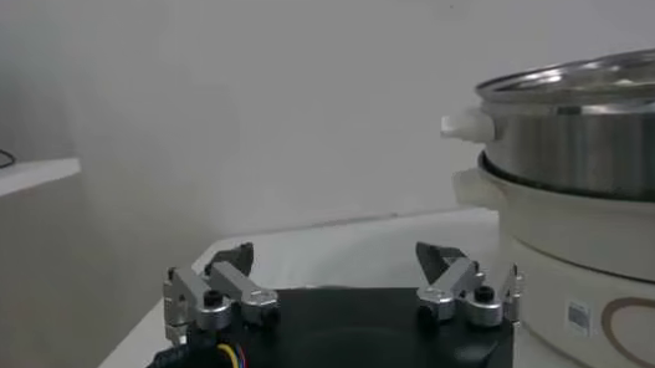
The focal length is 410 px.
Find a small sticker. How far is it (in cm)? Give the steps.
Pixel: (577, 311)
Edge pixels: (578, 302), (578, 335)
Size in the image = 335 - 302 = 33 px
Actual size: about 2.4 cm
Depth = focal length * actual size / size in the image = 410 * 2.4 / 33 = 29.8 cm
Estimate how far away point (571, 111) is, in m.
0.264
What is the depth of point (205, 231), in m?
0.757
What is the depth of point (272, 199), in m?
0.721
